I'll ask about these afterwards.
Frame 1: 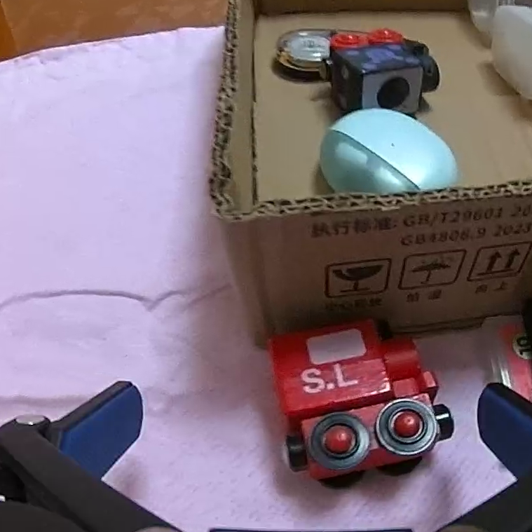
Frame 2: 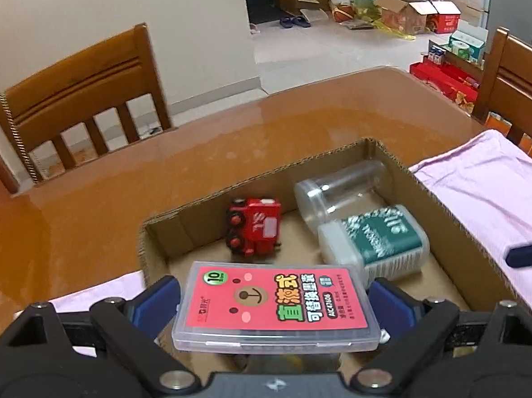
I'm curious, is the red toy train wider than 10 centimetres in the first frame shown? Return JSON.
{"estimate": false}
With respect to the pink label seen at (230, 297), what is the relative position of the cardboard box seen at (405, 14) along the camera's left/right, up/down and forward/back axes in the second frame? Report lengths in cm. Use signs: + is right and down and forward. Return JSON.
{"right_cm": 119, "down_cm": -173, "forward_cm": 236}
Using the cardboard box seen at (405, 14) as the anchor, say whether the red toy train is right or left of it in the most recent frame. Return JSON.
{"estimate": "left"}
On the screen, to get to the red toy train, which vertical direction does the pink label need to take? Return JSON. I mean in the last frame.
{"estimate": "up"}
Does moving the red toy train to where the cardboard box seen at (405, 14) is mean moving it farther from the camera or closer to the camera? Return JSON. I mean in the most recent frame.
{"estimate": "farther"}
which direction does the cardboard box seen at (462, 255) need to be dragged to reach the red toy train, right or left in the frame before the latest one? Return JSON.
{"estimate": "left"}
